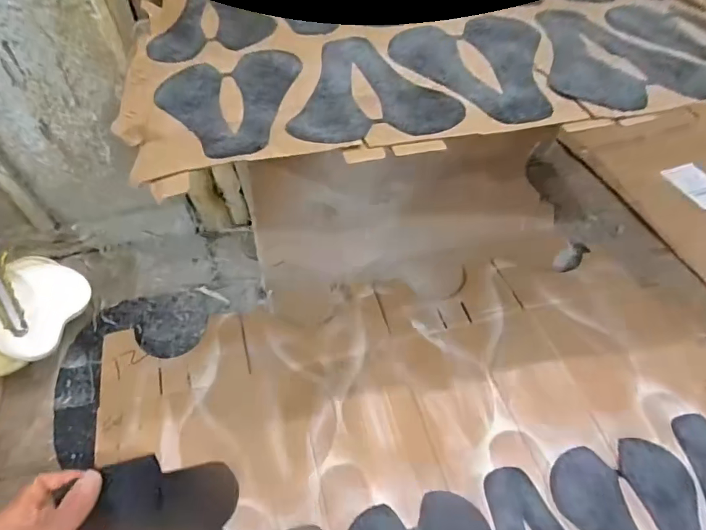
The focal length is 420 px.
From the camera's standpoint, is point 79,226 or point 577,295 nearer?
point 79,226

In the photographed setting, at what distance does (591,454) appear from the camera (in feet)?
2.105

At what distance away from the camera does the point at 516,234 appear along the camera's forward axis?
0.883 m

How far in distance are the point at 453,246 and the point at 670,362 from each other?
398 millimetres

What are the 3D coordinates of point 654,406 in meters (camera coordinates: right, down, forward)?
(0.456, 0.217, 0.699)

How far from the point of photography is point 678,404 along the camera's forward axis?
0.712m

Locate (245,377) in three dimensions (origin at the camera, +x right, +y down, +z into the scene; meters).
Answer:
(-0.178, 0.184, 0.674)

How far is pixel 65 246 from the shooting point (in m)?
0.771

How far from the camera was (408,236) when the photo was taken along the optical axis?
0.812m

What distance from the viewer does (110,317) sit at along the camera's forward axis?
0.726m

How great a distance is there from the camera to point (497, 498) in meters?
0.609

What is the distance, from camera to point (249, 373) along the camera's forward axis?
680 millimetres

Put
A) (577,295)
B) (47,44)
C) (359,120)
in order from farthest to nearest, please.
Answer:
(577,295) > (47,44) > (359,120)

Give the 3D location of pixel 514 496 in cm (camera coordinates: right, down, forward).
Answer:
(22.0, 32.1, 61.2)

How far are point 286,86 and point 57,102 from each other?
1.210ft

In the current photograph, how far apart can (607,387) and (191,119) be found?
718mm

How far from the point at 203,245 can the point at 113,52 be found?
0.361 m

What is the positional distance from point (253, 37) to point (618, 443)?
0.795m

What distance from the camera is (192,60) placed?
58.7 cm

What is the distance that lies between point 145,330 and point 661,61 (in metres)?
0.821

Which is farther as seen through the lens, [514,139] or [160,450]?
[514,139]

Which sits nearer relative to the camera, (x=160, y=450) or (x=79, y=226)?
(x=160, y=450)

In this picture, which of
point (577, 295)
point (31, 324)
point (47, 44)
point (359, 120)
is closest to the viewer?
point (359, 120)
